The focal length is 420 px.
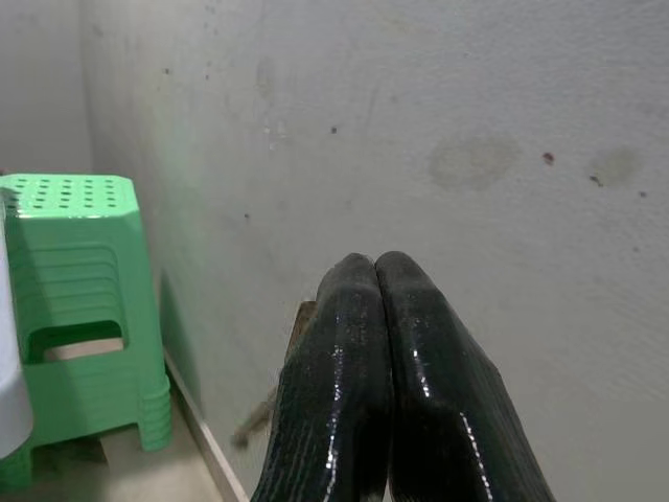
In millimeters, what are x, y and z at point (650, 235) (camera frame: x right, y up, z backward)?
(181, 6, -242)

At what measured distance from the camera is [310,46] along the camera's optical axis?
466mm

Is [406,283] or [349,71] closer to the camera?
[406,283]

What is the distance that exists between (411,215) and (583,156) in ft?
0.48

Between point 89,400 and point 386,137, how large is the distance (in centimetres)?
82.3

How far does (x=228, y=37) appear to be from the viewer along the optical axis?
0.63 metres

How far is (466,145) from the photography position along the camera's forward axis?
1.069ft

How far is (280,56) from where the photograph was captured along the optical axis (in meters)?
0.52

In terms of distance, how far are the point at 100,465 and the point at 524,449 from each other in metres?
1.08

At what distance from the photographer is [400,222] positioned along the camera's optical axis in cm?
38.8

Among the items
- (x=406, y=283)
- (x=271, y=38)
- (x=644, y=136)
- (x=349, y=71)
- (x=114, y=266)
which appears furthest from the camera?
(x=114, y=266)

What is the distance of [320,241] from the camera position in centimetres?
49.6

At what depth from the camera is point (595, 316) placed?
0.27m

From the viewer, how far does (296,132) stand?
51.2 centimetres

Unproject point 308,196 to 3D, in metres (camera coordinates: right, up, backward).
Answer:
(-0.032, 0.061, -0.505)

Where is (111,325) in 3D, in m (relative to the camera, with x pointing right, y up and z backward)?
(-0.476, -0.167, -0.891)

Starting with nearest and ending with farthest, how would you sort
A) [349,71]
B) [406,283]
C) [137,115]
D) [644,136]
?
[406,283] < [644,136] < [349,71] < [137,115]

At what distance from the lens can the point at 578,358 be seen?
0.28 meters

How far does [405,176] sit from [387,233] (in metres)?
0.06

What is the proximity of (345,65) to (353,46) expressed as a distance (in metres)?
0.02

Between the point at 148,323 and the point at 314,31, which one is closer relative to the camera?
the point at 314,31

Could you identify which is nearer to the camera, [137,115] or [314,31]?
[314,31]

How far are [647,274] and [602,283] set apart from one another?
25 mm
